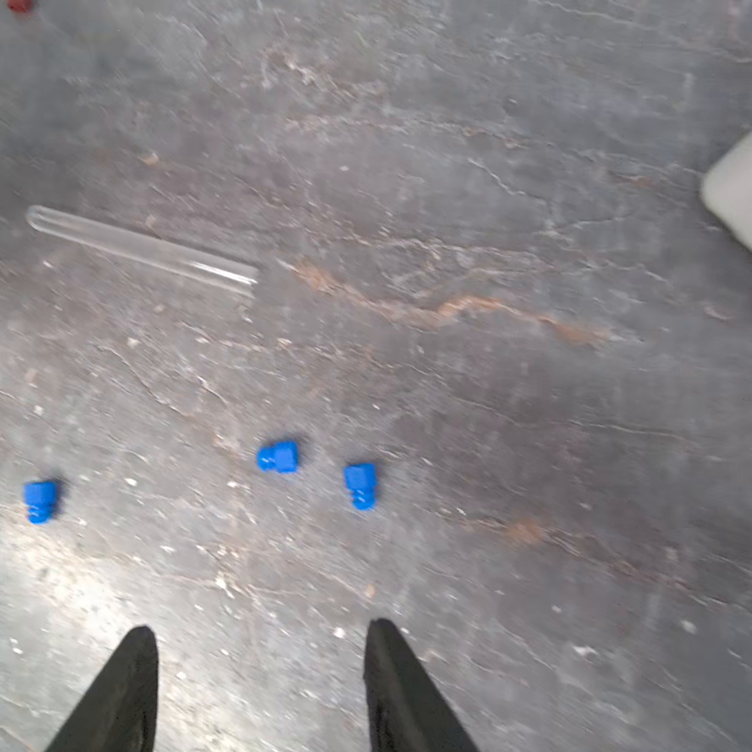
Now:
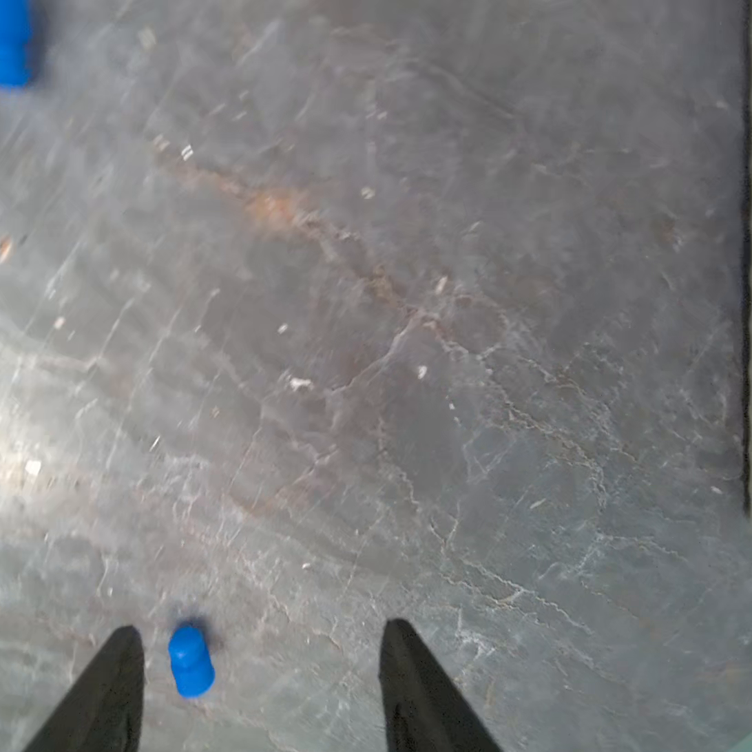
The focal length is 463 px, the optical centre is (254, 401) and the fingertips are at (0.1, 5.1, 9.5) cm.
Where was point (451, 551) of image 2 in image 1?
out of view
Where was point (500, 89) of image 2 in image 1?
[654, 422]
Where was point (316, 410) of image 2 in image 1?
[605, 672]
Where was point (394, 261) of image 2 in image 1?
[624, 545]
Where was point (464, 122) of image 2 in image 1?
[637, 447]
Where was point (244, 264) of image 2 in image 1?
[514, 569]
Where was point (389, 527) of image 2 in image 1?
out of view
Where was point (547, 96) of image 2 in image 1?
[692, 415]
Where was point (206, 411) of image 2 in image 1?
[516, 683]
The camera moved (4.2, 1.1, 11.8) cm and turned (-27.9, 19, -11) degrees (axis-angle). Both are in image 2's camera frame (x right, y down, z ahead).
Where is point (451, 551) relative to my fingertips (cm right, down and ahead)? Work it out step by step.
Match in image 1: out of view, so can't triangulate
Depth ≈ 20.4 cm
Right of the camera ≈ 8.7 cm
Down from the camera ≈ 6.2 cm
Offset = (right, down, depth) − fingertips = (8.7, 6.2, 20.4) − (0.1, 5.1, 9.5) = (8.6, 1.1, 10.9) cm
Would closing now pinch that exact spot? no
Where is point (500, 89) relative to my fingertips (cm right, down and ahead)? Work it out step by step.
Match in image 1: (654, 422)
Lens distortion: small, but non-square pixels can throw off triangulation
Depth ≈ 15.1 cm
Right of the camera ≈ 8.1 cm
Down from the camera ≈ -9.5 cm
Offset = (right, down, depth) − fingertips = (8.1, -9.5, 15.1) − (0.1, 5.1, 9.5) = (8.0, -14.6, 5.6) cm
Would closing now pinch that exact spot? no
